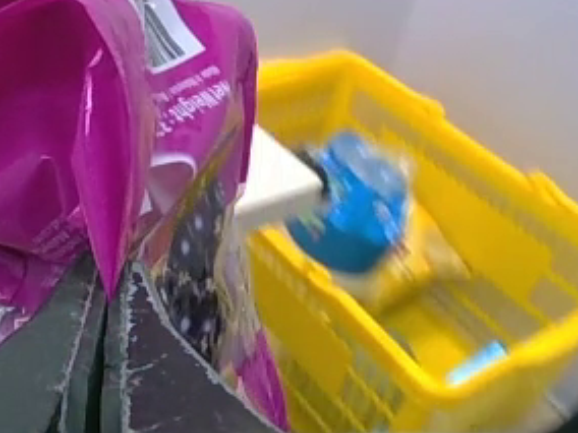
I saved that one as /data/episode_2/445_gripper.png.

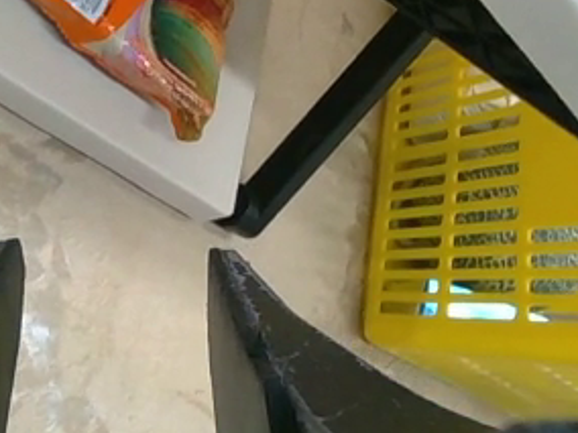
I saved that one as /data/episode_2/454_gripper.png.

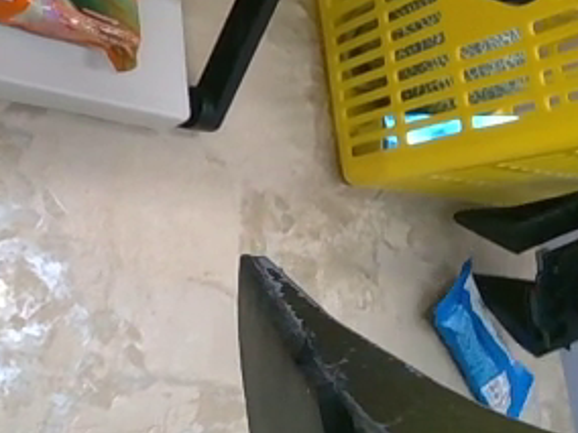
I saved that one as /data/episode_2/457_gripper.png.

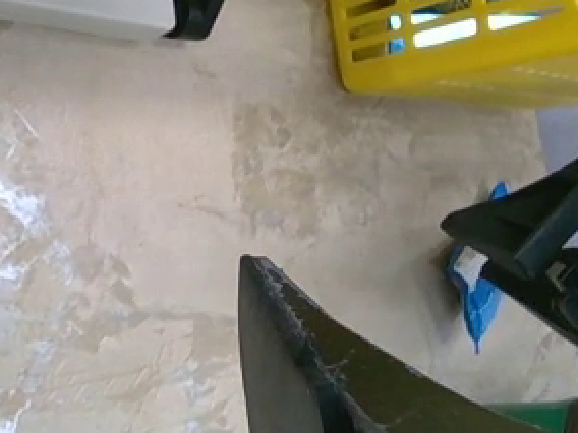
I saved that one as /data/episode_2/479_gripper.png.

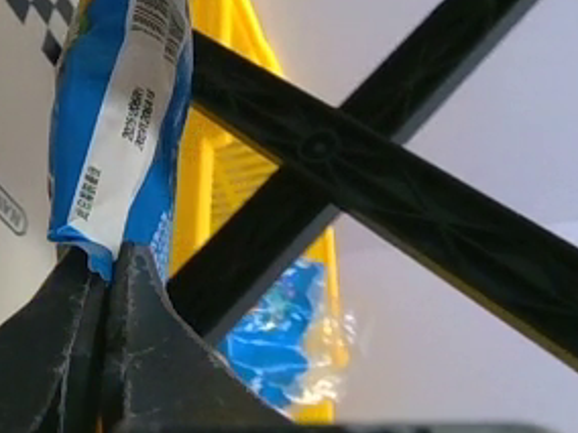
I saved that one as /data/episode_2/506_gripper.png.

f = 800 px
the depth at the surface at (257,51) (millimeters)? about 571 mm
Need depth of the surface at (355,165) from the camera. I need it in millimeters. about 260 mm
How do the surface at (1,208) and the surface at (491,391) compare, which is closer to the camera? the surface at (1,208)
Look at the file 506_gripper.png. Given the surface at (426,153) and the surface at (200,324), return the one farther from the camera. the surface at (426,153)
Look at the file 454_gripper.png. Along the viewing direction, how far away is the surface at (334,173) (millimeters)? about 544 mm
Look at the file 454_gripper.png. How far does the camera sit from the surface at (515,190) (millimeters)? about 493 mm
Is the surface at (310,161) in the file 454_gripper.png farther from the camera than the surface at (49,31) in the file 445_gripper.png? yes
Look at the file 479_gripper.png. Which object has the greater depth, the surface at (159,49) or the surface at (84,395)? the surface at (159,49)
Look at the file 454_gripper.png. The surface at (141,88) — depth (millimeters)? about 350 mm
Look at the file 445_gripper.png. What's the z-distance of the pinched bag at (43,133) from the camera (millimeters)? about 133 mm
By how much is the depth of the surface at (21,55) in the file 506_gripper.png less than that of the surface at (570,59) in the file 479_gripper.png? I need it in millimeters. 181 mm
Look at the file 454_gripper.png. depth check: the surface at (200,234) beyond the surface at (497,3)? yes
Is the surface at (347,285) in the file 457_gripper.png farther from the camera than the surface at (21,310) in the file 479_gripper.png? yes
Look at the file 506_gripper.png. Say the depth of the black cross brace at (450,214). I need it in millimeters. about 241 mm
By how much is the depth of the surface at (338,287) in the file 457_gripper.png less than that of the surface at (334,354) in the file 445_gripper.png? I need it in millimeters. 148 mm
